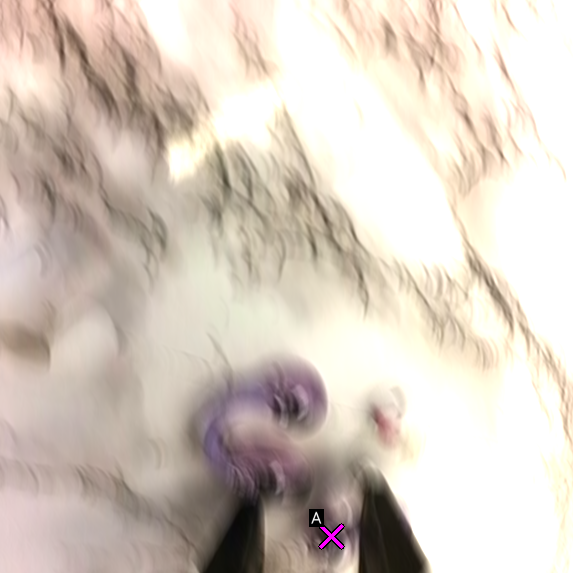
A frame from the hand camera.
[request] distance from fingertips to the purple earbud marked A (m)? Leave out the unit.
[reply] 0.018
